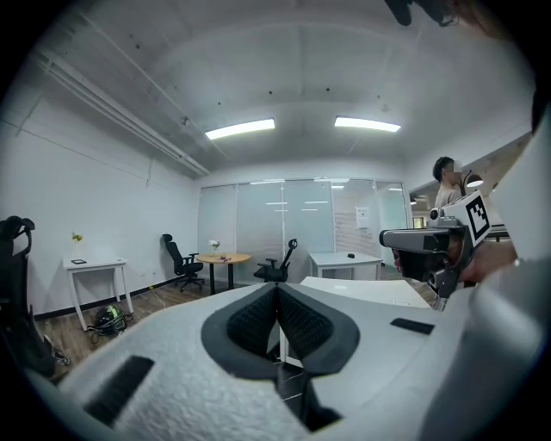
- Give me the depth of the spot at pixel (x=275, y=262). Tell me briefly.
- Its depth is about 2.67 metres.
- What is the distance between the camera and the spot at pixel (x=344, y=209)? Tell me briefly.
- 2.63 metres from the camera.
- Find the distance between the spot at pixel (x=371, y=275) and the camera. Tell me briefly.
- Depth: 2.34 metres.
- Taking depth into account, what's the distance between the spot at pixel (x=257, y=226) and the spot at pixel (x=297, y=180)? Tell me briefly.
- About 1.36 metres.
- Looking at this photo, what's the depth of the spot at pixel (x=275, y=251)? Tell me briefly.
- Roughly 2.73 metres.
